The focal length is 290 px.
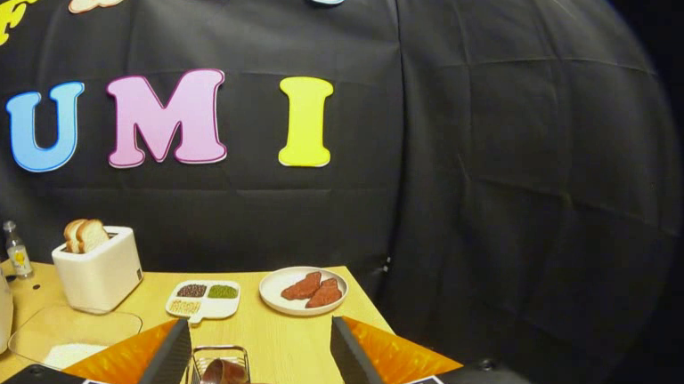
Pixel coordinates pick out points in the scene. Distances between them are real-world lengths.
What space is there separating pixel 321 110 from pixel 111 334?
856 millimetres

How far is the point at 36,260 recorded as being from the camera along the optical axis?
0.505m

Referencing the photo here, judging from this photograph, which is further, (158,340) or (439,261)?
(439,261)

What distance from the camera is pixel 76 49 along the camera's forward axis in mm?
459

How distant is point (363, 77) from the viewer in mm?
891

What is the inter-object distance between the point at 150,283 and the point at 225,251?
0.263 metres

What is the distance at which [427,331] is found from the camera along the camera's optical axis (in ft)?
2.777

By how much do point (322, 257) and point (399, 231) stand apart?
0.956 ft

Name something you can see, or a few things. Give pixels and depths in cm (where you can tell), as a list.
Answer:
- small clear bottle (17, 250)
- round white plate (303, 289): 60.7 cm
- boxy white toaster (98, 269): 38.7 cm
- divided white dish (203, 299): 52.3 cm

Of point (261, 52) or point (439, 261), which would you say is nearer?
point (261, 52)

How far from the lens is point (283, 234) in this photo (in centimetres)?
85.2

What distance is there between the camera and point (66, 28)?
40.8 centimetres

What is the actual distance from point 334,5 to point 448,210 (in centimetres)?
86.6

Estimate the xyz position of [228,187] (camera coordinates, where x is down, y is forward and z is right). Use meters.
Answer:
(-0.016, 0.761, -0.320)

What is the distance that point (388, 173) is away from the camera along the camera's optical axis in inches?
38.43

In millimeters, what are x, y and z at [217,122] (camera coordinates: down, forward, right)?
(-228, 721, -338)

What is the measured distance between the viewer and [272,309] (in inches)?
21.15

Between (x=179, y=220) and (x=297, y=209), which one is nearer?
(x=179, y=220)
